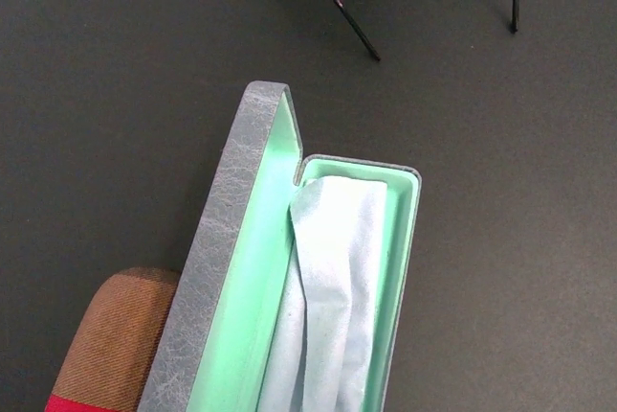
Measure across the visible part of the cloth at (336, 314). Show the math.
True span ≈ 4.8 cm
Opposite edges: (279, 307), (374, 320)
Span in pixels = √((374 - 279)² + (320 - 307)²) = 96 px
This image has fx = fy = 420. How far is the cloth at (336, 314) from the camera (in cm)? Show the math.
Depth = focal length × true span / span in pixels = 420 × 4.8 / 96 = 21.0 cm
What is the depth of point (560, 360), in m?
0.21
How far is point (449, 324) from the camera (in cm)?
21.7
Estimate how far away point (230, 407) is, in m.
0.19
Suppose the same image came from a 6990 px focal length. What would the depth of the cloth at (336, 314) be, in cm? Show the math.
Depth = focal length × true span / span in pixels = 6990 × 4.8 / 96 = 349.5 cm
